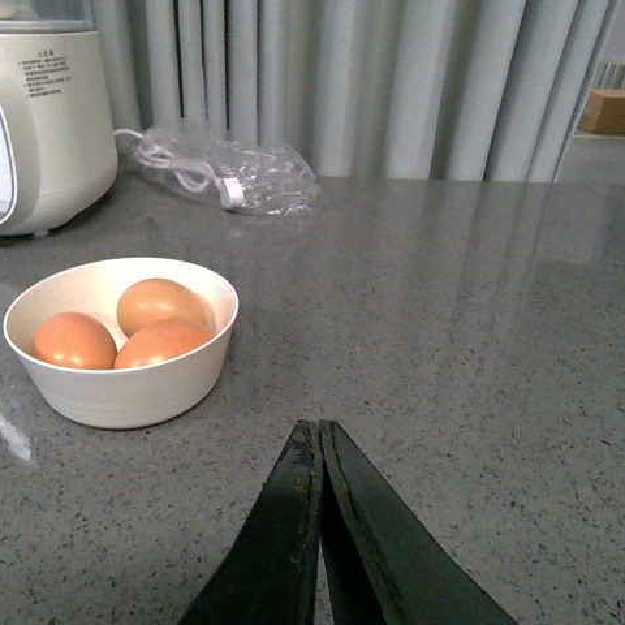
please estimate depth for the white bowl at (145,396)
Measure in meters. Use a full sentence.
The estimated depth of the white bowl at (145,396) from the camera is 0.236m.
Could a parallel gripper set to 0.2m close around the white bowl at (145,396)?
Yes.
